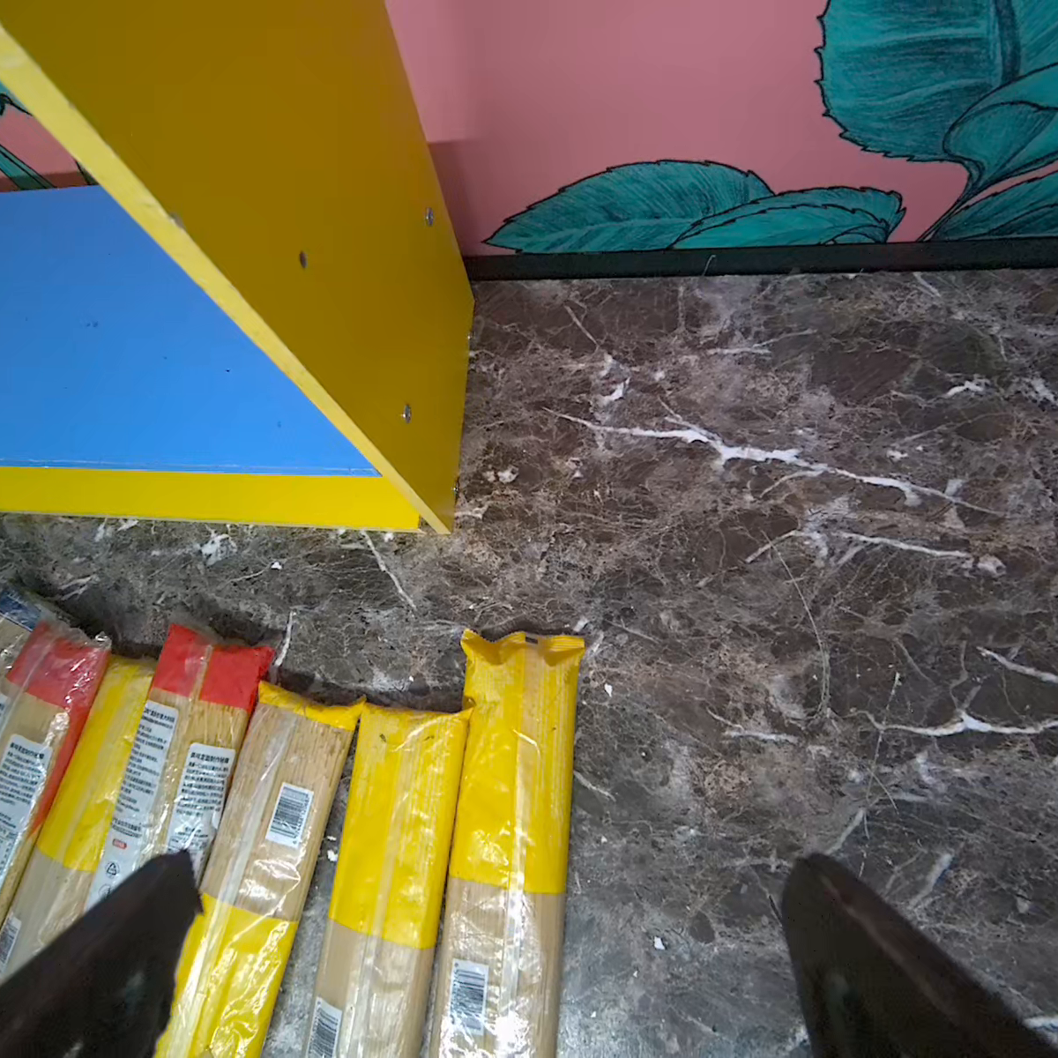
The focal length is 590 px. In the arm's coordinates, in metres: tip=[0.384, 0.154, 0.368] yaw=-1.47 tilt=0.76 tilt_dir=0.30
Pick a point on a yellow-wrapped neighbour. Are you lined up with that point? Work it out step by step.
Yellow-wrapped neighbour: pixel (396, 843)
Spot straight below the gripper: (577, 761)
Error right in the image ≈ -0.126 m
Error up in the image ≈ -0.051 m
Image right, in the arm's axes = (cos(yaw), sin(yaw)) = (cos(-1.47), sin(-1.47)) = (0.101, -0.995)
Image up, in the arm's axes = (-sin(yaw), cos(yaw)) = (0.995, 0.101)
Move = error right × image right + error up × image up = -0.126 × (0.101, -0.995) + (-0.051) × (0.995, 0.101) = (-0.063, 0.120) m
Target = tip + move = (0.384, 0.154) + (-0.063, 0.120) = (0.321, 0.274) m
Length of the move = √((-0.063)² + 0.120²) = 0.136 m
Lined up (within 0.02 m)? 0.136 ≥ 0.02, so no
